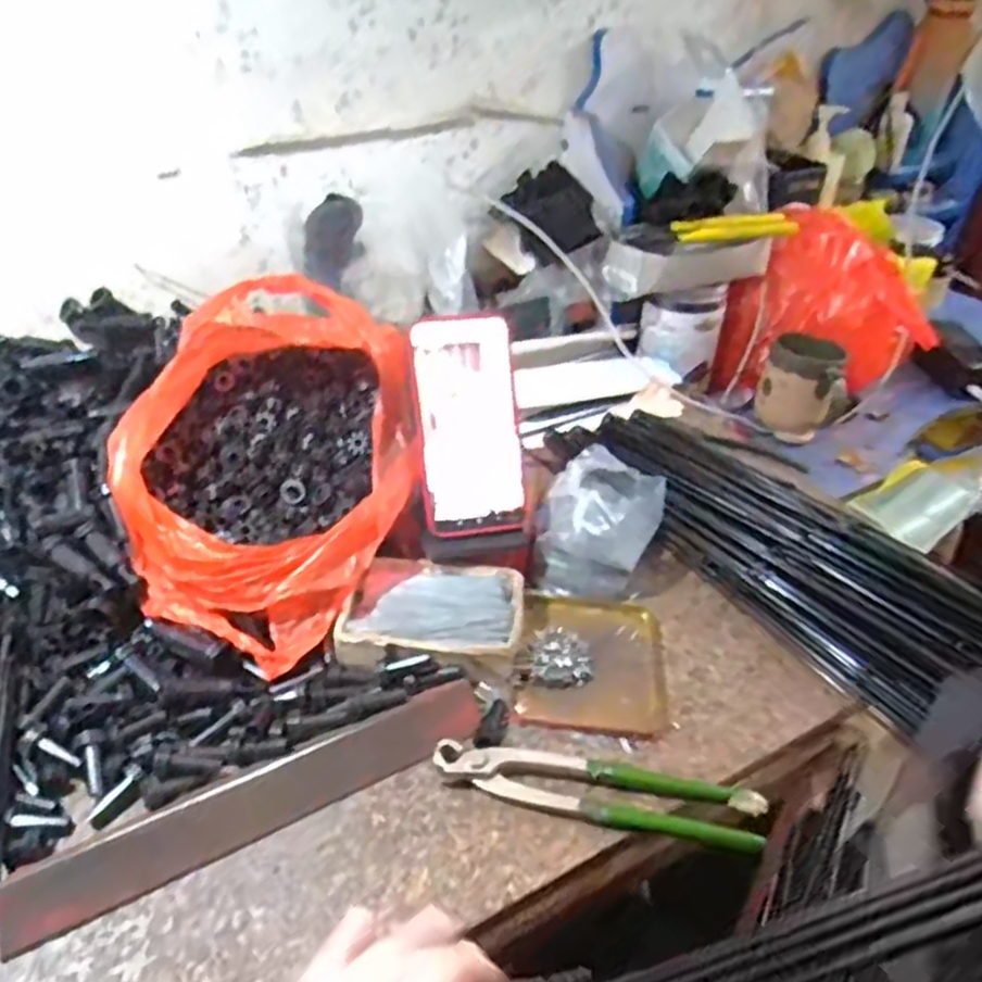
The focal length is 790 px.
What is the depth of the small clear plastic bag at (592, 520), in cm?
64.8
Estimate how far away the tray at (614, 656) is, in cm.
57.6
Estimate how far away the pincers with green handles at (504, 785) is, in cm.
48.7
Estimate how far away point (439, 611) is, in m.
0.567
